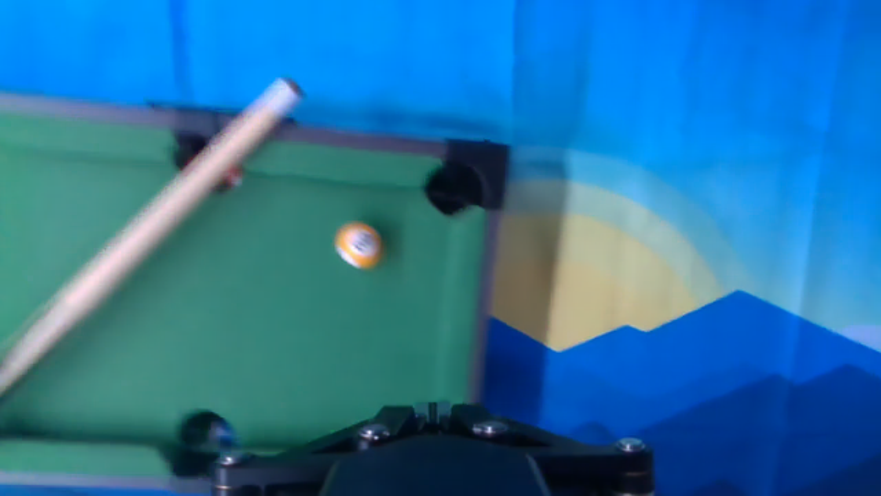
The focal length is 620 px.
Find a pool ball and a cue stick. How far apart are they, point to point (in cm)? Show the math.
Pool ball: at (359, 243), depth: about 36.1 cm
Cue stick: at (99, 277), depth: about 34.5 cm
Gap in the image plane: about 14.2 cm
Depth gap = 36.1 - 34.5 = 1.6 cm
Distance = sqrt(gap in the image plane^2 + depth gap^2) = sqrt(14.2^2 + 1.6^2) = 14.3 cm
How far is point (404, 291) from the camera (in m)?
0.394
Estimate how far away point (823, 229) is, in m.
0.469
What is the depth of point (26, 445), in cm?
38.4
